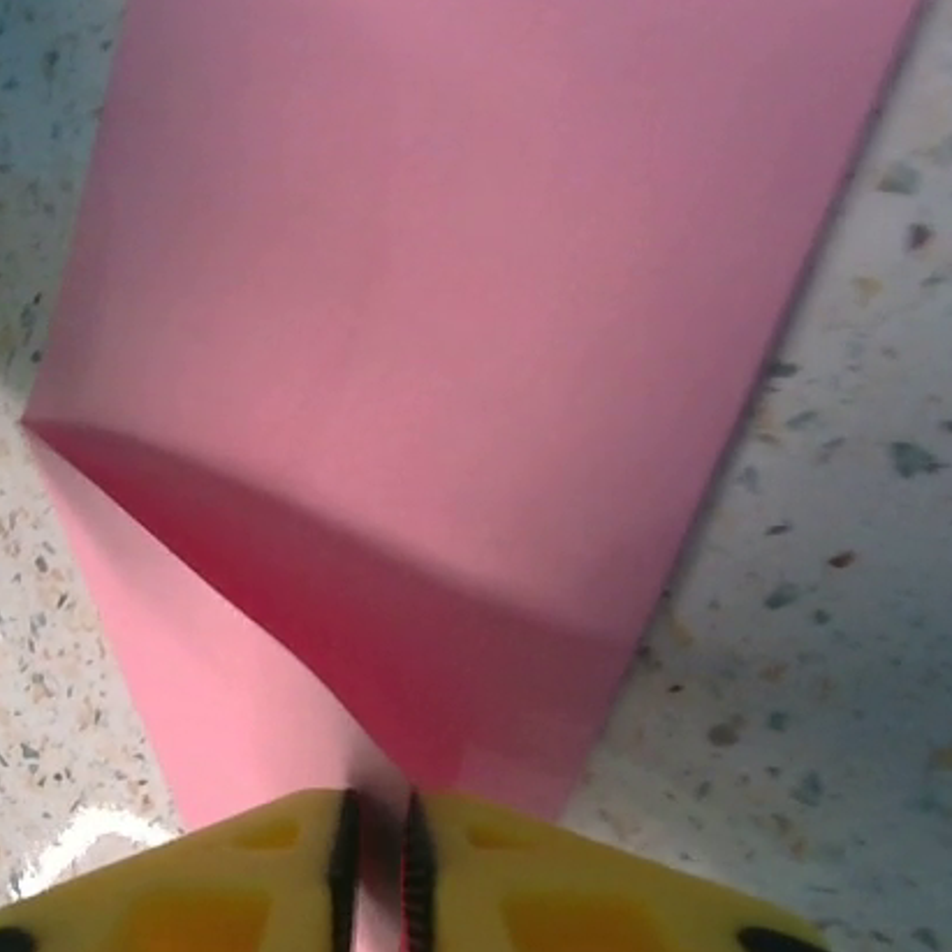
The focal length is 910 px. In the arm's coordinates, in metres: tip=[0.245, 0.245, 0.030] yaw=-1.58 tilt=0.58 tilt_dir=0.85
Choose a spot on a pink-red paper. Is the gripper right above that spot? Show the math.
Pink-red paper: pixel (452, 211)
Spot straight below the gripper: (389, 826)
Gap right in the image ≈ -0.001 m
Gap up in the image ≈ 0.066 m
Image right, in the arm's axes = (cos(yaw), sin(yaw)) = (cos(-1.58), sin(-1.58)) = (-0.009, -1.000)
Image up, in the arm's axes = (-sin(yaw), cos(yaw)) = (1.000, -0.009)
Move = gap right × image right + gap up × image up = -0.001 × (-0.009, -1.000) + 0.066 × (1.000, -0.009) = (0.066, 0.000) m
Goal = tip + move = (0.245, 0.245) + (0.066, 0.000) = (0.311, 0.245) m
Distance to move = √(0.066² + 0.000²) = 0.066 m
Lined up (within 0.02 m)? 0.066 ≥ 0.02, so no
